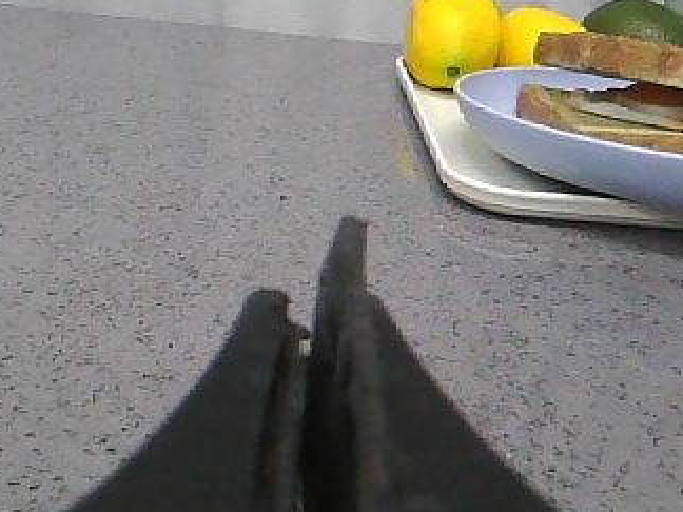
How far does the point at (x=365, y=300) lie from the point of view of this shot? 12 cm
Can you tell if the point at (x=669, y=331) is more than 30 cm away from the camera? Yep
Camera-to-point at (x=70, y=420) range? 30 cm
